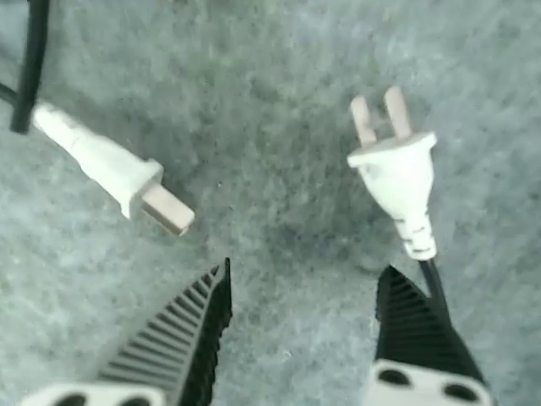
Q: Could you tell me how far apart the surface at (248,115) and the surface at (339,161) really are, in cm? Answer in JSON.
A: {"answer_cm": 2.8}
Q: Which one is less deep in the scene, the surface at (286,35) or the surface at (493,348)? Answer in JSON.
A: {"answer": "surface at (286,35)"}
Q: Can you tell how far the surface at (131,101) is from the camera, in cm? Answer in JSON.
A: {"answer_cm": 10.5}
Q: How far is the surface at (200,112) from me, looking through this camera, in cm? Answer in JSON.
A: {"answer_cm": 10.5}
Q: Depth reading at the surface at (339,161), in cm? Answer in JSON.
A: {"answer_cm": 10.7}
